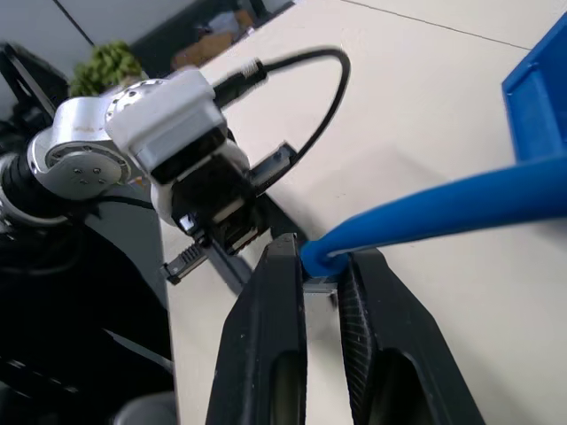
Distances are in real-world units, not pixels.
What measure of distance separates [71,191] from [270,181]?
0.154 m

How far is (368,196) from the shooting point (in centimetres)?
27.8

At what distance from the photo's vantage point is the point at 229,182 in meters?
0.173

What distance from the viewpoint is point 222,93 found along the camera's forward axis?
164mm

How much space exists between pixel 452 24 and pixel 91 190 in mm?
394

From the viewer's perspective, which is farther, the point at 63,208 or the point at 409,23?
the point at 409,23

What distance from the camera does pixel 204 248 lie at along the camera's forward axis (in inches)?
7.54

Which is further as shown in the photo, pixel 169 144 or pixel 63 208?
pixel 63 208

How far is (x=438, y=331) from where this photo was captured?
6.3 cm

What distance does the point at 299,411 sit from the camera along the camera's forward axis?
6.1cm

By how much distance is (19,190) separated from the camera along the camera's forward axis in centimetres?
25.0

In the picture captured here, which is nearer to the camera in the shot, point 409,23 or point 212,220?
point 212,220

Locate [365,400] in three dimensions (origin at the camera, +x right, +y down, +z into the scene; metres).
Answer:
(0.016, 0.035, 0.063)

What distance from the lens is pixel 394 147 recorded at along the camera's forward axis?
11.72 inches

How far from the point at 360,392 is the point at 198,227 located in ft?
0.425

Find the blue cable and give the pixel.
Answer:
(425, 213)

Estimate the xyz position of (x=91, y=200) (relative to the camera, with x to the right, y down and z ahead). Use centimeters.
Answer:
(-14.6, -0.9, 27.0)

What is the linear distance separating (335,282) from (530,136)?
0.191 meters
